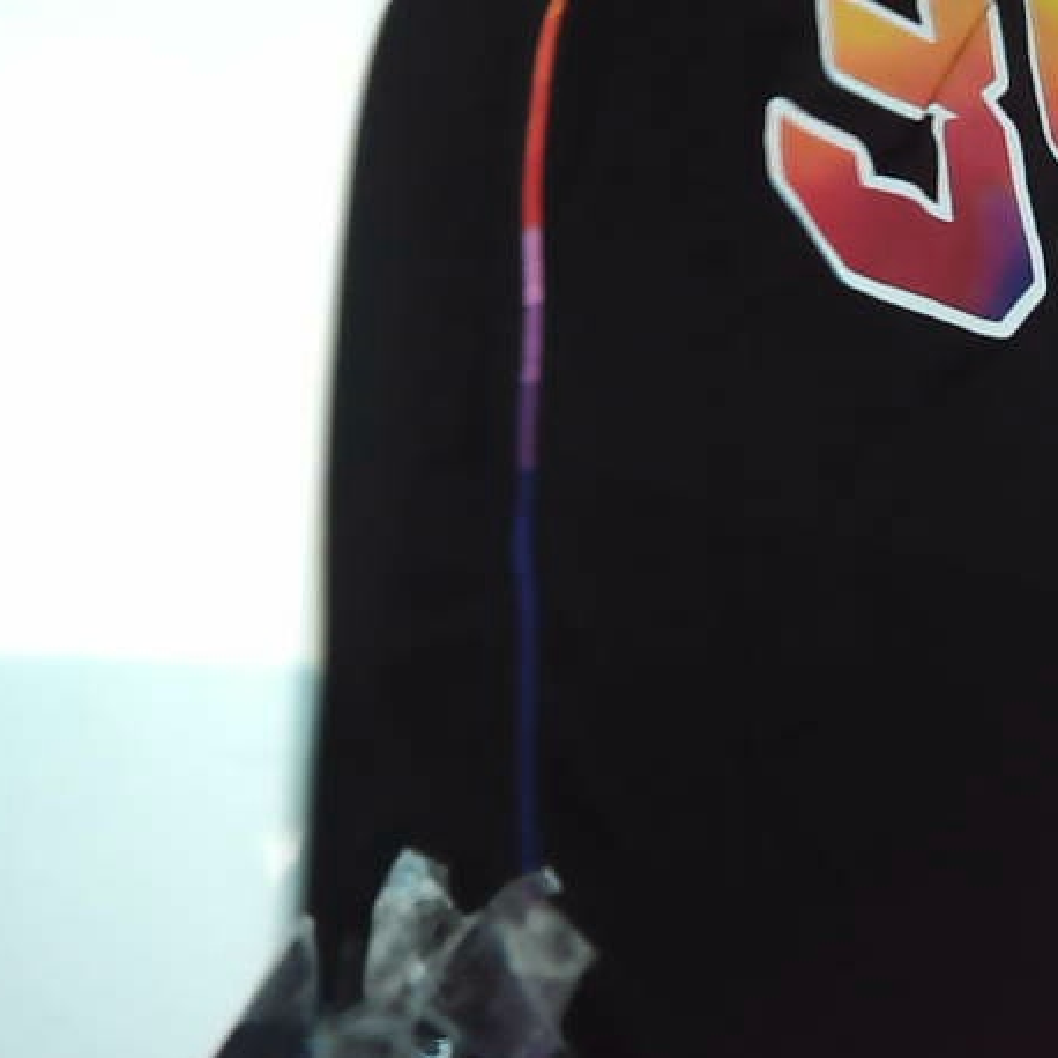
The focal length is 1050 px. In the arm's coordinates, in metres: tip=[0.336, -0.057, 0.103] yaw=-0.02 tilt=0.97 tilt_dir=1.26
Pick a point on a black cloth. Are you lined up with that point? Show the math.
Black cloth: at (844, 520)
Going straight down, the gripper lands at: (172, 985)
Offset right in the picture ≈ 0.142 m
Offset up in the picture ≈ 0.104 m
Picture right, in the arm's axes = (cos(yaw), sin(yaw)) = (cos(-0.02), sin(-0.02)) = (1.000, -0.020)
Picture up, in the arm's axes = (-sin(yaw), cos(yaw)) = (0.020, 1.000)
Move = offset right · picture right + offset up · picture up = 0.142 · (1.000, -0.020) + 0.104 · (0.020, 1.000) = (0.144, 0.101) m
Target = tip + move = (0.336, -0.057) + (0.144, 0.101) = (0.480, 0.044) m
Length of the move = √(0.144² + 0.101²) = 0.176 m
Lined up (within 0.02 m)? 0.176 ≥ 0.02, so no
